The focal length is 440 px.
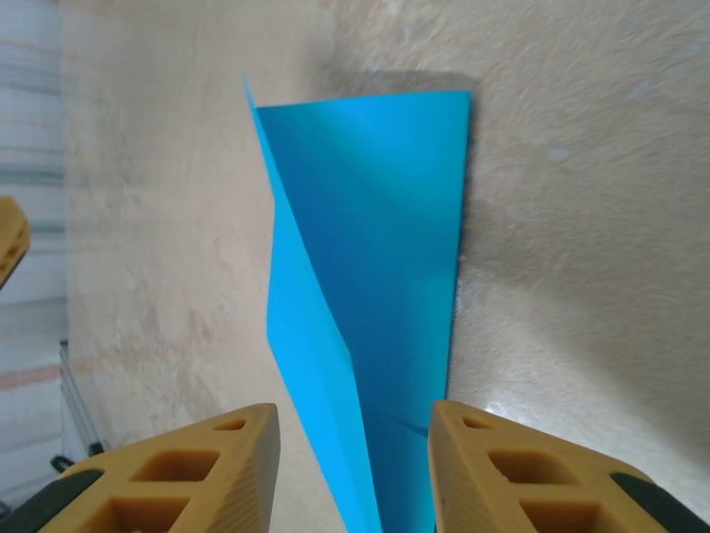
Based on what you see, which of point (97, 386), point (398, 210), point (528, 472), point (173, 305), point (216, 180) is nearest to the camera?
point (528, 472)

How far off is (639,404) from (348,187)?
95mm

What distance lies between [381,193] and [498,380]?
0.063 m

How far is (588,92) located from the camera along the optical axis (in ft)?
0.318

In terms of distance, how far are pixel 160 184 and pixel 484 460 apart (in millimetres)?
284

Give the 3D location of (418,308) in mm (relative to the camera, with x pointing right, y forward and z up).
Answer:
(20, 131, -13)

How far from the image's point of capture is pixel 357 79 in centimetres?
14.9

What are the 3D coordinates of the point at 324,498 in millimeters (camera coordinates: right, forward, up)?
(-12, 183, -99)

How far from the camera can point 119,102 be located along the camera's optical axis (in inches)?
13.69

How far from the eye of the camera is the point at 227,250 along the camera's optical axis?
229mm

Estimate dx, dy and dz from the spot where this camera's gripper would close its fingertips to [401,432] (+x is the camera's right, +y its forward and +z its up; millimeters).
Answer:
(14, 42, -19)

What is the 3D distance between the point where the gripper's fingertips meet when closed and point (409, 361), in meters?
0.043

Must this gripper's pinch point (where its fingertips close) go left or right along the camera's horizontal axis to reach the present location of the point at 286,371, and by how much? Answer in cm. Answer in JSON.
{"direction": "left", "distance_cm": 3.0}

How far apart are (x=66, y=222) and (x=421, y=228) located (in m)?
0.575

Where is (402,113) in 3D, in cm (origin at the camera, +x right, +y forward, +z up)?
(1.5, 12.8, 4.4)

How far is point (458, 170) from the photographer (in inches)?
4.75

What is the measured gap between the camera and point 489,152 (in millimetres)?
116

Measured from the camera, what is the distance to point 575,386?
0.342 ft

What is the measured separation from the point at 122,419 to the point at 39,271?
29.6cm

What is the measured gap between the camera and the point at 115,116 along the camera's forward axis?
1.176 ft

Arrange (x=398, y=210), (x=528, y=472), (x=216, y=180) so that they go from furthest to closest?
(x=216, y=180), (x=398, y=210), (x=528, y=472)

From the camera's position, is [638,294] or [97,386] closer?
[638,294]

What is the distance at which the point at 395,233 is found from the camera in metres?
0.132

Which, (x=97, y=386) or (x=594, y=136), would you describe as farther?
(x=97, y=386)

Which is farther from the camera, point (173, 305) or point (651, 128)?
point (173, 305)

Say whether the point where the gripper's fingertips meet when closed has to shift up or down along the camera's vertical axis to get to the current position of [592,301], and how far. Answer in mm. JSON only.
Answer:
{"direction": "up", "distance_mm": 25}

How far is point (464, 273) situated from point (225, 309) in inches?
5.99
